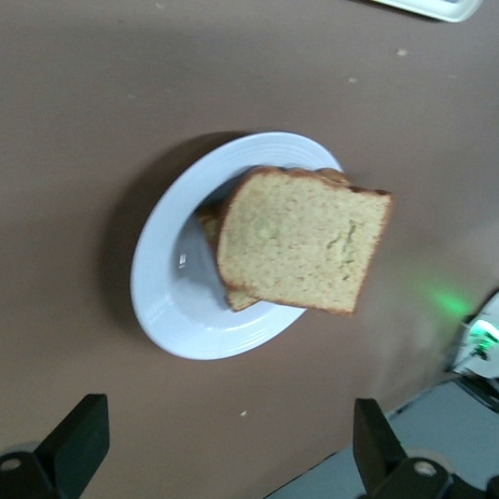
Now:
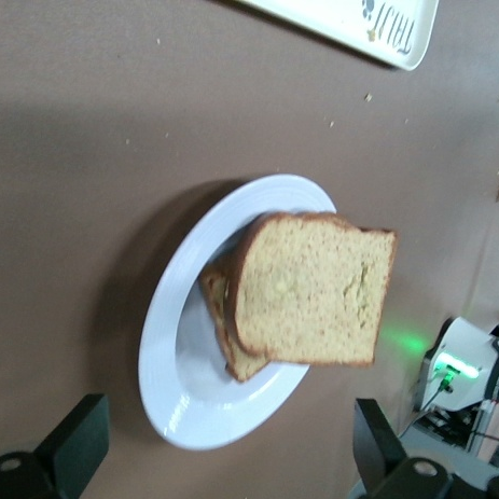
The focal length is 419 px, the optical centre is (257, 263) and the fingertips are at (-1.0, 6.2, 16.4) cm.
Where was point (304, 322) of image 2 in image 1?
[283, 268]
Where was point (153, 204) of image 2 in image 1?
[156, 150]
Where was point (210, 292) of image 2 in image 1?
[204, 231]
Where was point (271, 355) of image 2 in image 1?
[249, 291]
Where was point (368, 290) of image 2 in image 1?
[354, 247]
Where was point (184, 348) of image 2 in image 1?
[184, 275]
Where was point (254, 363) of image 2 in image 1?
[247, 297]
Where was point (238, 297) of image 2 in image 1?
[221, 239]
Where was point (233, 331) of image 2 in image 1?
[217, 267]
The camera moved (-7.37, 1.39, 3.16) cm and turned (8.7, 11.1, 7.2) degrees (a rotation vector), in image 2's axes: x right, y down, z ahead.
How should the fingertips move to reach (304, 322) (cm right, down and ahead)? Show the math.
Same point in image 1: (283, 268)
Lens distortion: small
Corrected for the turn = (283, 268) rotated by (-8.7, -11.1, -7.2) degrees = (206, 334)
Parallax in x = 206 − 304 = -98 px
Pixels from centre = 206 − 257 = -51 px
Depth = (focal length × move right − pixels from centre × move ahead) / parallax = (419 × (-7.37) − (-51) × 3.16) / (-98) = (-3088.03 − (-161.16)) / (-98) = -2926.87 / (-98) = 29.9 cm
Right of the camera = (x − centre x) × depth / focal length = (304 − 257) × 29.9 / 419 = 3.4 cm
Down from the camera = (y − centre y) × depth / focal length = (322 − 263) × 29.9 / 419 = 4.2 cm
From the fingertips = (right, down, depth) − fingertips = (3.4, 4.2, 29.9) − (-1.0, 6.2, 16.4) = (4.4, -2.0, 13.5) cm
Between the fingers? no
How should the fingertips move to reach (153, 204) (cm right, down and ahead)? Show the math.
Same point in image 1: (156, 150)
Lens distortion: small
Corrected for the turn = (156, 150) rotated by (-8.7, -11.1, -7.2) degrees = (59, 230)
Parallax in x = 59 − 153 = -94 px
Pixels from centre = 59 − 257 = -198 px
Depth = (focal length × move right − pixels from centre × move ahead) / parallax = (419 × (-7.37) − (-198) × 3.16) / (-94) = (-3088.03 − (-625.68)) / (-94) = -2462.35 / (-94) = 26.2 cm
Right of the camera = (x − centre x) × depth / focal length = (153 − 257) × 26.2 / 419 = -6.5 cm
Down from the camera = (y − centre y) × depth / focal length = (204 − 263) × 26.2 / 419 = -3.7 cm
From the fingertips = (right, down, depth) − fingertips = (-6.5, -3.7, 26.2) − (-1.0, 6.2, 16.4) = (-5.5, -9.9, 9.8) cm
Between the fingers? no
